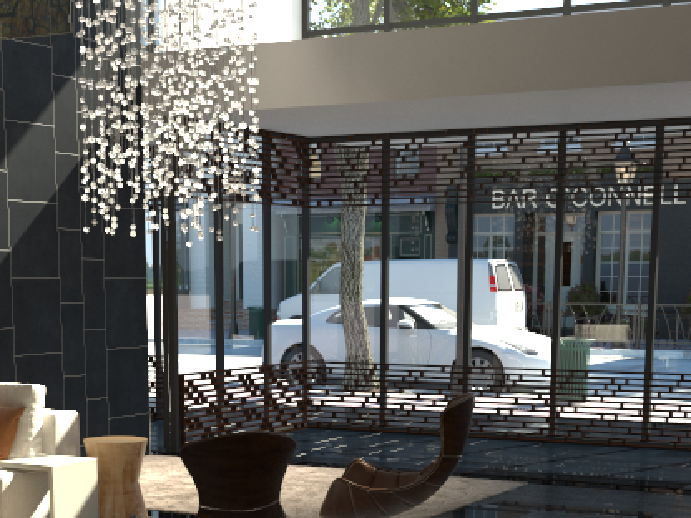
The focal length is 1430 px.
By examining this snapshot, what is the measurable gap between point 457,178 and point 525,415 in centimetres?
225

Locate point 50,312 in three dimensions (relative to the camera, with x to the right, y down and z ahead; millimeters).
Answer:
(-2242, 412, 11017)

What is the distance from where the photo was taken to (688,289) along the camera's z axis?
12635 millimetres

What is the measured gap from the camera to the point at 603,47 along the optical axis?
34.9 ft

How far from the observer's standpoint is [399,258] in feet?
45.7

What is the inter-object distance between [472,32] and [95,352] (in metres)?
3.76

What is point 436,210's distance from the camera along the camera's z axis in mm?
13773

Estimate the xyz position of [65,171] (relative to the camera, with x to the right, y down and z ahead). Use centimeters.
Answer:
(-213, -63, 1124)

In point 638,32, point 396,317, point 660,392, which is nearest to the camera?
point 638,32

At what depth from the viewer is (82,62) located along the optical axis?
10607 mm

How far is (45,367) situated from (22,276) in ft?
2.35

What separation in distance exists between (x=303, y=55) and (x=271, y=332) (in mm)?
3015

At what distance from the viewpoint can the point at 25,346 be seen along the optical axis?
10.8m

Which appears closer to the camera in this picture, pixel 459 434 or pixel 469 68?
pixel 459 434

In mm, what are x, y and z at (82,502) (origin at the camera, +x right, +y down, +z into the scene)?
(-1511, 1374, 8098)

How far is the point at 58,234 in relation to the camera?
11.1 metres

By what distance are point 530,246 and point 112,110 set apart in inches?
173

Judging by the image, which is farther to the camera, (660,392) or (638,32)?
(660,392)

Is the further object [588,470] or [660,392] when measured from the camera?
[660,392]

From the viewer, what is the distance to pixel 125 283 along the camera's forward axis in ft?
38.9

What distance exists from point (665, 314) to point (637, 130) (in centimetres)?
158

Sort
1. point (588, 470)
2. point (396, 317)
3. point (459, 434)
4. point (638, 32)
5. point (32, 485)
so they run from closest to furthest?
point (459, 434) < point (32, 485) < point (638, 32) < point (588, 470) < point (396, 317)

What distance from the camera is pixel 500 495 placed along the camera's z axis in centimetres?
991
